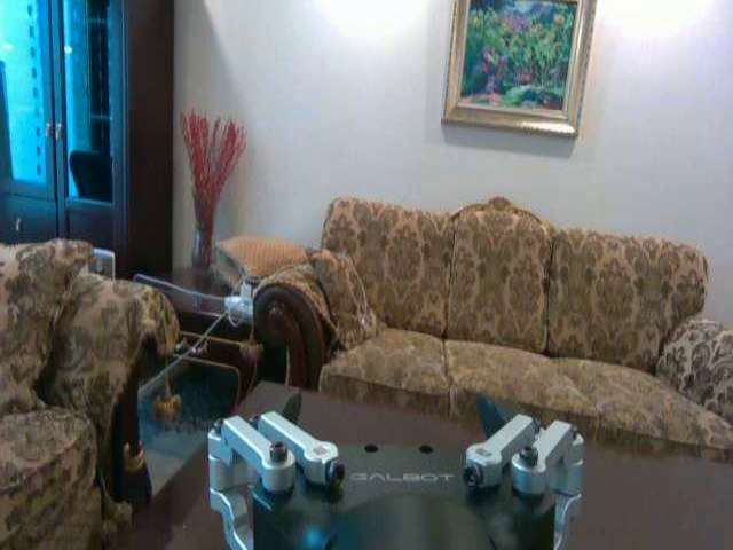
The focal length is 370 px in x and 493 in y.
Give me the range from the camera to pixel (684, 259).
6.1 feet
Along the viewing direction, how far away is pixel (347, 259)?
6.2 feet
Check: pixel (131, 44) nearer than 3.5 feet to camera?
No
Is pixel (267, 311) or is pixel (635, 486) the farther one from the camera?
Pixel (267, 311)
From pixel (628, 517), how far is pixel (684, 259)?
5.2 feet
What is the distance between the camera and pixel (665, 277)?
6.1 feet
